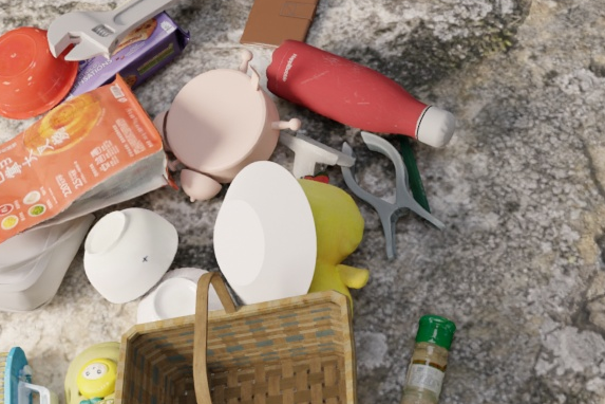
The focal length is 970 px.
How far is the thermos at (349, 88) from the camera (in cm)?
115.7
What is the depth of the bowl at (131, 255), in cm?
109.7
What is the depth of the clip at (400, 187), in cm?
112.9
